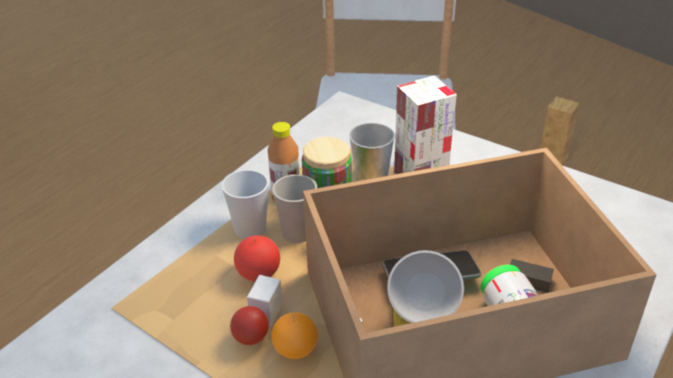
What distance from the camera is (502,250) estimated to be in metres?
1.257

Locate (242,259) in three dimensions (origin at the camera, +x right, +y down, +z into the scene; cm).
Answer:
(-14.7, 11.0, 117.3)

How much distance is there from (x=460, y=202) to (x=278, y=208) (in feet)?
0.983

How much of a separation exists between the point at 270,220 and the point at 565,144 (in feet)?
5.521

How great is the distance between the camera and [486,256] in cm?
124.6

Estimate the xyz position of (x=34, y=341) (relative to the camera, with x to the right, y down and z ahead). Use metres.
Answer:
(-0.453, 0.229, 1.123)

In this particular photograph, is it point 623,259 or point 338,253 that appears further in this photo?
point 338,253

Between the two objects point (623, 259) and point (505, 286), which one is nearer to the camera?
point (623, 259)

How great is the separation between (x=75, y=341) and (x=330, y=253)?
42.2 cm

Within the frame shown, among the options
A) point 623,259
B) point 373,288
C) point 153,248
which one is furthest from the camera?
point 153,248

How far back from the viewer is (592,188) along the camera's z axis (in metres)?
1.394

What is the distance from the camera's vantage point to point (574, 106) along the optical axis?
2648 mm

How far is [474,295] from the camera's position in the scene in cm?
117.5

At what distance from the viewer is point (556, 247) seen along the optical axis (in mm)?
1206

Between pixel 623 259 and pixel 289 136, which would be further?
pixel 289 136

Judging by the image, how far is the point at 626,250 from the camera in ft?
3.329

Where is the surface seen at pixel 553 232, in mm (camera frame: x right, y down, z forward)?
(350, 71, 1207)

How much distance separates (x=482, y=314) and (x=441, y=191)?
11.84 inches

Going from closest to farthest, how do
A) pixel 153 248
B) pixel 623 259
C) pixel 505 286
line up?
pixel 623 259, pixel 505 286, pixel 153 248

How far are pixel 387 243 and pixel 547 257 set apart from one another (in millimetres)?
268

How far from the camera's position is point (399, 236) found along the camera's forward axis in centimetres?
121.9

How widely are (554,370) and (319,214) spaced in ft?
1.333

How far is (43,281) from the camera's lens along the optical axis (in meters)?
2.442
